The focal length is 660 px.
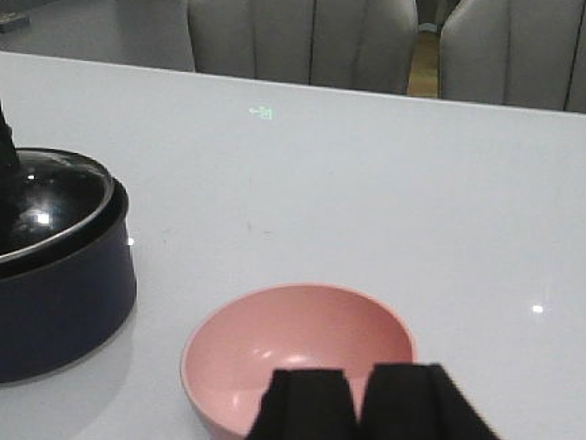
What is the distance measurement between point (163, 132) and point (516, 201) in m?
0.424

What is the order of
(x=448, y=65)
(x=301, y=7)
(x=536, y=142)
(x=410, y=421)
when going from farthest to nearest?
1. (x=301, y=7)
2. (x=448, y=65)
3. (x=536, y=142)
4. (x=410, y=421)

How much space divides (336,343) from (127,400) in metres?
0.138

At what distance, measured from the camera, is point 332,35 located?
4.626 feet

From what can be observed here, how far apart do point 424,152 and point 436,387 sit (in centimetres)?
68.2

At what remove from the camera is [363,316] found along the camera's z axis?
42.5 centimetres

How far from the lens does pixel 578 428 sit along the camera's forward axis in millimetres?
404

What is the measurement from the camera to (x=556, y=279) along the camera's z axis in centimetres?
54.4

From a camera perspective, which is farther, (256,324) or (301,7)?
(301,7)

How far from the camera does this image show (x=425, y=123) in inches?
33.13

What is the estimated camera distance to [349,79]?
1410 millimetres

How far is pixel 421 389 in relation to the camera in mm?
106

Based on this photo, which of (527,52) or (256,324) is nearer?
(256,324)

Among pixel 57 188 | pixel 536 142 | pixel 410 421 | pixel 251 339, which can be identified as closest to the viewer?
pixel 410 421

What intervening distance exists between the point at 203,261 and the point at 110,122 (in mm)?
350

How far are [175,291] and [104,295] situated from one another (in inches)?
3.13

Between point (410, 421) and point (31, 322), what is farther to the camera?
point (31, 322)

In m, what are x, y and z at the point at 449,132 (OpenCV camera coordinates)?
(0.195, -0.109, 0.819)

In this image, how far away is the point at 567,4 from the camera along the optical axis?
47.98 inches

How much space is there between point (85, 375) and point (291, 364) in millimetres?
139

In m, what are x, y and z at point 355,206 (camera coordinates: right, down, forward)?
(0.062, -0.013, 0.657)

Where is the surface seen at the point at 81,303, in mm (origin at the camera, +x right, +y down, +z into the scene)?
(-137, 55, 447)

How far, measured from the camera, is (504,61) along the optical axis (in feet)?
4.098
